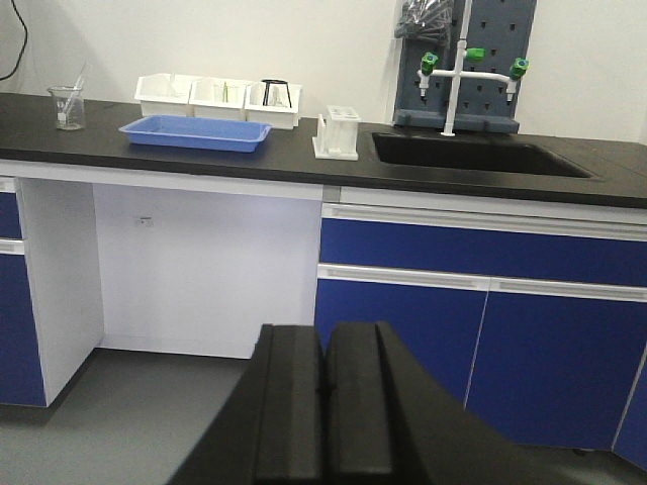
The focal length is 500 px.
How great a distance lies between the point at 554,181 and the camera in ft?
3.648

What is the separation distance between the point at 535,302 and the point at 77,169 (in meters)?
1.046

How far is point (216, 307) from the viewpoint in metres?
1.589

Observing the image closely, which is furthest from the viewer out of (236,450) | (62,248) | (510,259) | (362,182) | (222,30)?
(222,30)

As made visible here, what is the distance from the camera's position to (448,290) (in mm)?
1142

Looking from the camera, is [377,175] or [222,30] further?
[222,30]

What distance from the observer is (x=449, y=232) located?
1.096 meters

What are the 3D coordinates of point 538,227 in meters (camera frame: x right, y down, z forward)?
(0.467, -0.001, 1.088)

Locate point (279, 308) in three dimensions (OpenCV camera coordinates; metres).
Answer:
(-0.135, 0.255, 1.584)

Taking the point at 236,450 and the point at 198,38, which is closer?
the point at 236,450

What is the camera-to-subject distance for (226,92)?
1.520 meters

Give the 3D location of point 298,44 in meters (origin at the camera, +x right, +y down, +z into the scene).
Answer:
(-0.077, -0.607, 1.655)

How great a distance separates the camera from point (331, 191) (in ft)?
3.494

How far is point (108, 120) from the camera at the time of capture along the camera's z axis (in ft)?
4.591

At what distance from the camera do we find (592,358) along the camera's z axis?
119.0 cm

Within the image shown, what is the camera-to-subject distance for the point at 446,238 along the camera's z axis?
1.101 m

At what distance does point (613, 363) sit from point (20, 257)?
1402mm

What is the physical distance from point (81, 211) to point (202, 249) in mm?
347

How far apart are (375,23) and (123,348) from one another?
1336mm

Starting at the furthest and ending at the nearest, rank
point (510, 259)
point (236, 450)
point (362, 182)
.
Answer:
point (510, 259), point (362, 182), point (236, 450)

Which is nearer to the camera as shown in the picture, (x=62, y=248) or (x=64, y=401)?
(x=62, y=248)

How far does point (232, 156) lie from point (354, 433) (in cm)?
108.5

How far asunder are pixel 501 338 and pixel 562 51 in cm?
102.1
